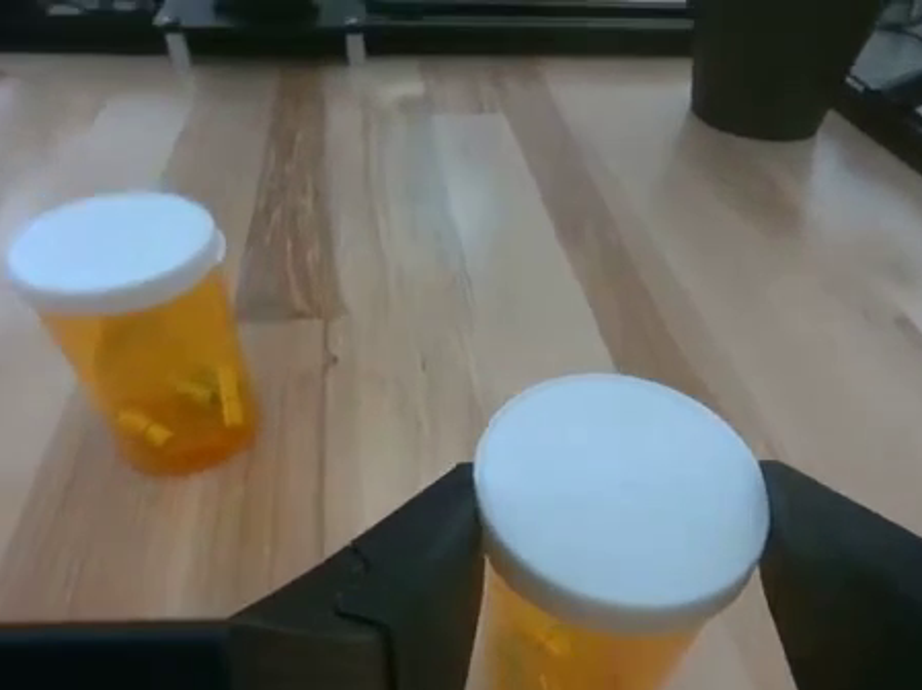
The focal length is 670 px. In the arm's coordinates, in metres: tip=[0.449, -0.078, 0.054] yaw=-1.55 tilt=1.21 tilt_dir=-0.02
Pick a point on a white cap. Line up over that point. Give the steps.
White cap: pixel (617, 473)
Spot straight below the gripper: (621, 487)
Error right in the image ≈ -0.003 m
Error up in the image ≈ -0.007 m, ignoring height (the point only appears above the landing spot because of the viewpoint)
Image right, in the arm's axes = (cos(yaw), sin(yaw)) = (cos(-1.55), sin(-1.55)) = (0.021, -1.000)
Image up, in the arm's axes = (-sin(yaw), cos(yaw)) = (1.000, 0.021)
Move = error right × image right + error up × image up = -0.003 × (0.021, -1.000) + (-0.007) × (1.000, 0.021) = (-0.007, 0.003) m
Target = tip + move = (0.449, -0.078) + (-0.007, 0.003) = (0.442, -0.075) m
Length of the move = √((-0.007)² + 0.003²) = 0.008 m
Lined up already (within 0.02 m)? 0.008 < 0.02, so yes
